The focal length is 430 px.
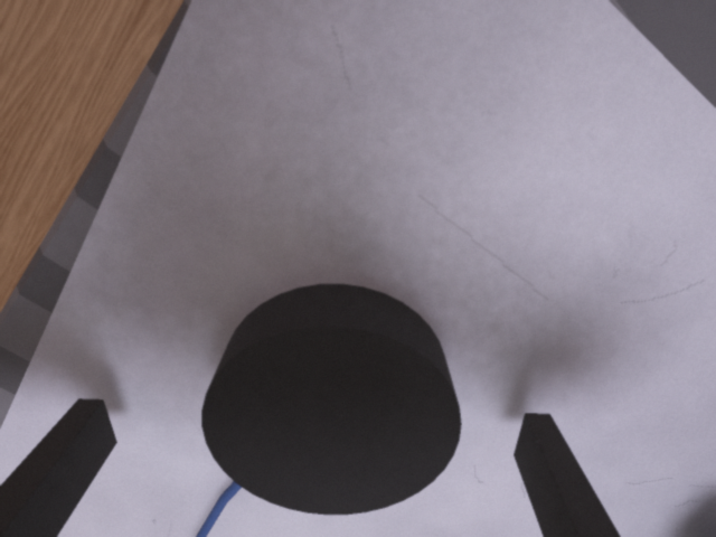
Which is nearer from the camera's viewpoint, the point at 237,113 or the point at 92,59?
the point at 237,113

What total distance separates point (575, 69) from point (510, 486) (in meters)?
0.114

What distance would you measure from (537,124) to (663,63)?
0.023 metres

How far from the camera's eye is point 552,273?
0.316ft

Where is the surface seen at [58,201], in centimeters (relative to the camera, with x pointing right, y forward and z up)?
(-59.1, 84.8, 13.2)

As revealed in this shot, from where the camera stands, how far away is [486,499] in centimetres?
13.2

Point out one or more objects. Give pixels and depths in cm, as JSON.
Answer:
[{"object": "cap", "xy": [332, 402], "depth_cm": 9.0}]

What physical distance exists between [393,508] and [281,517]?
3.5 cm

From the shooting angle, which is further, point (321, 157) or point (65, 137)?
point (65, 137)

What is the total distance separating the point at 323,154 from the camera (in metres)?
0.084

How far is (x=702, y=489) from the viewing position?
12.9 cm

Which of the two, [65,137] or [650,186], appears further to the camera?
[65,137]

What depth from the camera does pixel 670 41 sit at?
0.076 metres

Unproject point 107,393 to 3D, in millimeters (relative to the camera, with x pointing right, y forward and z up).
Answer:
(-65, 112, -33)

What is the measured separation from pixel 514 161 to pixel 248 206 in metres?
0.054

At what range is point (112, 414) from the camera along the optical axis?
0.379ft

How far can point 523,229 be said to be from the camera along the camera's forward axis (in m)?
0.092

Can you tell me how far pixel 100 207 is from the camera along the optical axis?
89 mm
